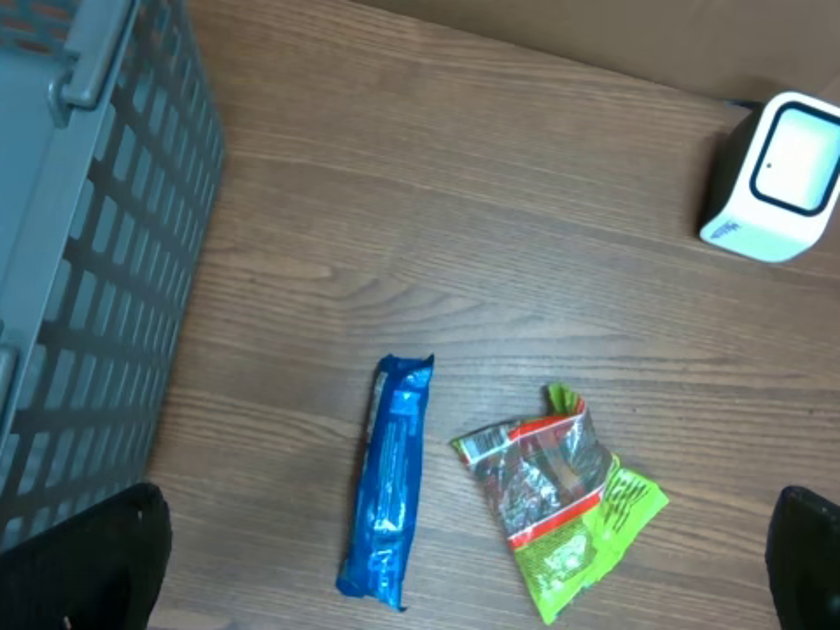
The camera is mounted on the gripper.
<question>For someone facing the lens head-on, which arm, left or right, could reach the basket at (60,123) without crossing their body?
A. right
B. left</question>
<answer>A</answer>
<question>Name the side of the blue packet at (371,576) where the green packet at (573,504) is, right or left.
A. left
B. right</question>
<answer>B</answer>
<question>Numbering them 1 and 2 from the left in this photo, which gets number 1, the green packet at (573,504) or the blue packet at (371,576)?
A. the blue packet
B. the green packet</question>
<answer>A</answer>
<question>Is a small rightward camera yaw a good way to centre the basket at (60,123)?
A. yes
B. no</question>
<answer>B</answer>
